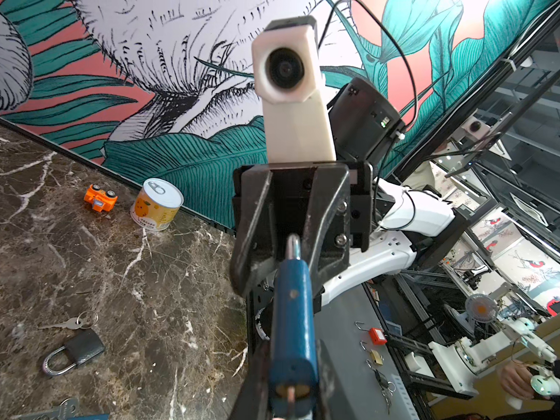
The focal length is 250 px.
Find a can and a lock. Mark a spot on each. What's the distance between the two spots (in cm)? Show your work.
Can: at (160, 198), depth: about 45.7 cm
Lock: at (84, 346), depth: about 28.3 cm
Offset in the image plane: about 16.8 cm
Depth offset = 45.7 - 28.3 = 17.4 cm
Total distance = sqrt(offset in the image plane^2 + depth offset^2) = sqrt(16.8^2 + 17.4^2) = 24.2 cm
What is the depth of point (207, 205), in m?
0.667
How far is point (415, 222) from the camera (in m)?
0.357
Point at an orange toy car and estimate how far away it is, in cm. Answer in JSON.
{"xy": [102, 198], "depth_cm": 42.0}
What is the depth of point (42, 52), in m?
0.441
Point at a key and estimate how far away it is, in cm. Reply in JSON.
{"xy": [65, 411], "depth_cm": 24.8}
